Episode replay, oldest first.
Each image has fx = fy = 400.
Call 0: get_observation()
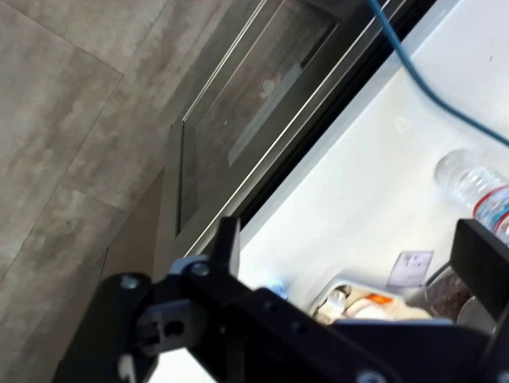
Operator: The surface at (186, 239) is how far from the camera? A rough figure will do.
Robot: 0.64 meters.
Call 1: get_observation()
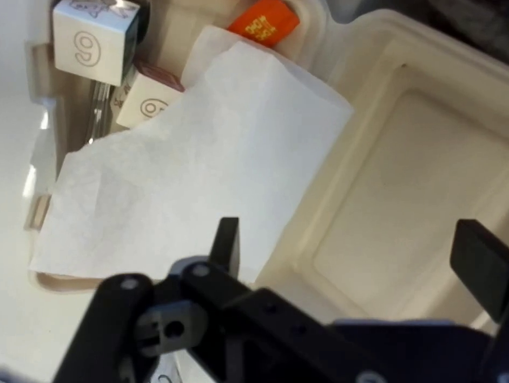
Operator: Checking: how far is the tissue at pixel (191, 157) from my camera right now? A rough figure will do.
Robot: 0.25 meters.
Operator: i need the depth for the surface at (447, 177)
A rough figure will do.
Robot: 0.25 meters.
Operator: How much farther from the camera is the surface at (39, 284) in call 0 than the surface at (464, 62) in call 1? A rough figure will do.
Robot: 1.46 meters.
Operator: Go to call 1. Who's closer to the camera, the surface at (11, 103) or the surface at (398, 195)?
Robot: The surface at (11, 103).
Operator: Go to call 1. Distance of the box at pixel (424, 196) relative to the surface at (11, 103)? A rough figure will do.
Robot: 0.25 meters.
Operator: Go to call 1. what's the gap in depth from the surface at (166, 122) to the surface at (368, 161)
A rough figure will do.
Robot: 0.06 meters.
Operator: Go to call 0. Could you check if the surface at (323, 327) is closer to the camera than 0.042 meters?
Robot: No.
